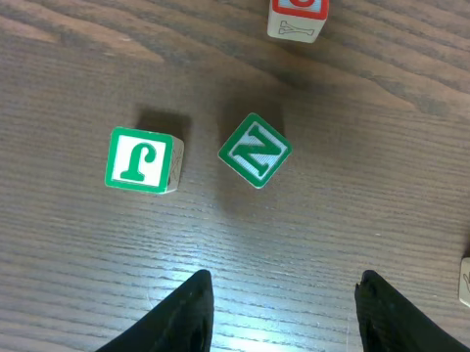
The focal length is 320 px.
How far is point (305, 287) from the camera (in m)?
0.199
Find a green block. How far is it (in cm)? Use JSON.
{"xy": [255, 152], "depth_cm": 16.4}
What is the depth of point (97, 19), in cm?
18.2
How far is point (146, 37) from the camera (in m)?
0.185
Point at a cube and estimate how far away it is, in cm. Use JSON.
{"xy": [298, 16], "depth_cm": 16.6}
